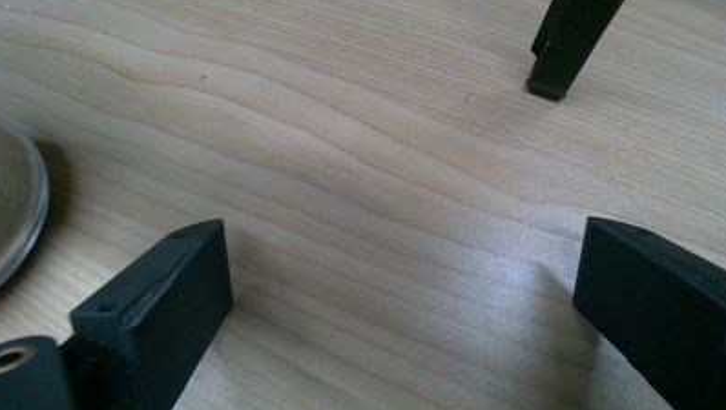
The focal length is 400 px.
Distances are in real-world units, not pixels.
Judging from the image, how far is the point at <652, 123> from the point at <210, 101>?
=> 106 millimetres.
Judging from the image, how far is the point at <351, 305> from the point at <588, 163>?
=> 61 millimetres.
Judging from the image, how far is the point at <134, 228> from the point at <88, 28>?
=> 65 millimetres.
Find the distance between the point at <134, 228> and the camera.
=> 82 millimetres.
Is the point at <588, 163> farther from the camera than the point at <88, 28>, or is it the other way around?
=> The point at <88, 28>.
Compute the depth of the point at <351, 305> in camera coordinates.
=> 74 millimetres.
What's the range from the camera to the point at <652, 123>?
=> 93 millimetres.
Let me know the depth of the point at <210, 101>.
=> 97 millimetres.
